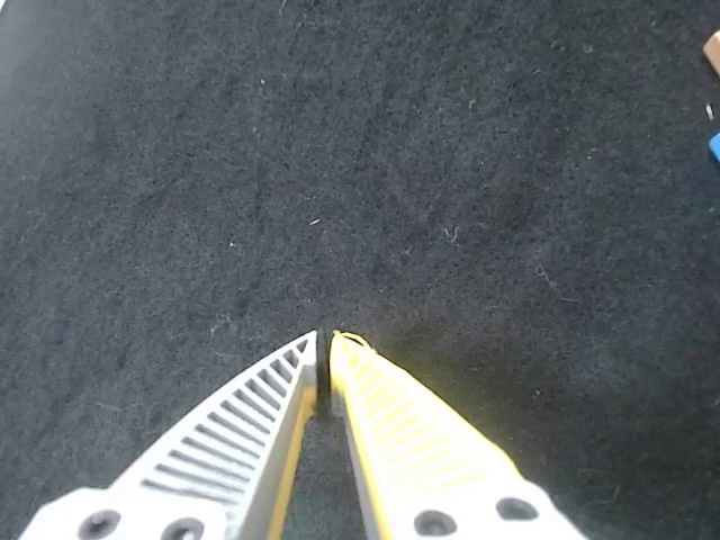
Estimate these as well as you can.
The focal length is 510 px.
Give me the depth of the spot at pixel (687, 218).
13.2 centimeters.
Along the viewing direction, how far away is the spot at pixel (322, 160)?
15.4 centimeters.
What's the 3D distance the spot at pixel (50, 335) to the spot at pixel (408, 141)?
12.7 centimeters.
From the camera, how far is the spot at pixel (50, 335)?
16.3 centimeters.
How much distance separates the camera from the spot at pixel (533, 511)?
7.2 centimeters.
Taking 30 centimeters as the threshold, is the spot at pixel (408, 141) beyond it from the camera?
No.
